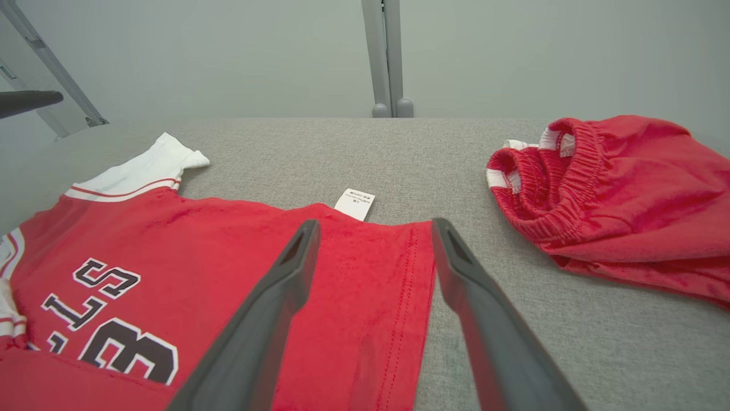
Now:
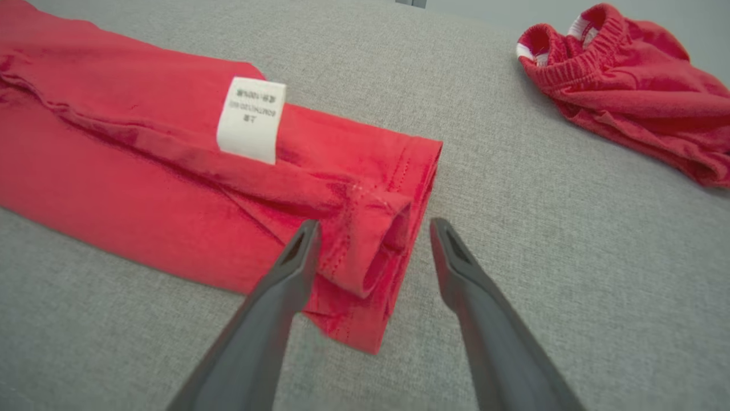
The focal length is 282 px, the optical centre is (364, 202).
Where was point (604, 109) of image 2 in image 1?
[597, 262]
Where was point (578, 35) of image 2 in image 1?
[552, 145]
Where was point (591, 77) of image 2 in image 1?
[570, 234]
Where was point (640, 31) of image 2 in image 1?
[619, 140]
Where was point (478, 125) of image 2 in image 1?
hidden
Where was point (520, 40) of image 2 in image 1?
[488, 165]
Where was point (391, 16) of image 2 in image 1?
[357, 153]
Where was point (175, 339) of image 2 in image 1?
out of view
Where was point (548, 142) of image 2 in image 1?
[541, 309]
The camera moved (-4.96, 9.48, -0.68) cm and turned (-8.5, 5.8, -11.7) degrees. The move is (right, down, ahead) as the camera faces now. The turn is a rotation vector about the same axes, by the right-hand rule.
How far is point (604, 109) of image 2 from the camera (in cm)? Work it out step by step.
Same point in image 1: (597, 262)
Lens distortion: too large to triangulate
Depth ≈ 17.9 cm
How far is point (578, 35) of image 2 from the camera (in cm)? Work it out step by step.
Same point in image 1: (552, 145)
Lens distortion: too large to triangulate
Depth ≈ 23.4 cm
